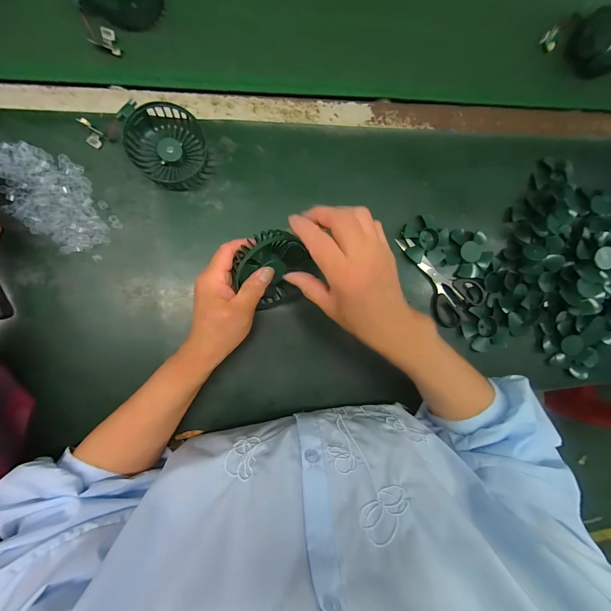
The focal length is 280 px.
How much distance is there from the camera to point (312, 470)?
24.4 centimetres

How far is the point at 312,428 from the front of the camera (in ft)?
0.93

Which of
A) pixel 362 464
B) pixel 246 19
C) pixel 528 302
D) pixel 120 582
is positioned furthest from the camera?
pixel 246 19

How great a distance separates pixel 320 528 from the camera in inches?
8.35

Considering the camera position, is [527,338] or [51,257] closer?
[51,257]

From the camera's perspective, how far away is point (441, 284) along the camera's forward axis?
15.77 inches

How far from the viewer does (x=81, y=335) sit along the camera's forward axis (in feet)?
1.11

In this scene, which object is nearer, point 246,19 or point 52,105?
point 52,105

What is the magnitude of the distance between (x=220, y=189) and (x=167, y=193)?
65 millimetres

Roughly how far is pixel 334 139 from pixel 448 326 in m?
0.31

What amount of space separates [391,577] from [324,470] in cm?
8.1

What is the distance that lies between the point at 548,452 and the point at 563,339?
223 millimetres

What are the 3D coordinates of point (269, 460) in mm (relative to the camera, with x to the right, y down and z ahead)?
(-32, 138, 246)

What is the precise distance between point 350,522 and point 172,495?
14.5cm

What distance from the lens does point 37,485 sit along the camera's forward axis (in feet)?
0.86

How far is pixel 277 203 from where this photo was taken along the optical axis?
1.201 ft

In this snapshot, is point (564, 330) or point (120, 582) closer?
point (120, 582)

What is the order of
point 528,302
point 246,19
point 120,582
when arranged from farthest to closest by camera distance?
point 246,19, point 528,302, point 120,582

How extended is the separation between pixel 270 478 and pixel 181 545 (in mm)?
74

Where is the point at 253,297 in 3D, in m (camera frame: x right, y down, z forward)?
(-0.054, -0.008, 0.287)

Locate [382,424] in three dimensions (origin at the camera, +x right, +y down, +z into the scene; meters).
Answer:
(0.082, 0.127, 0.294)

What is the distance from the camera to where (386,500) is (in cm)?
22.4

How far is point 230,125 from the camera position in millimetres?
358
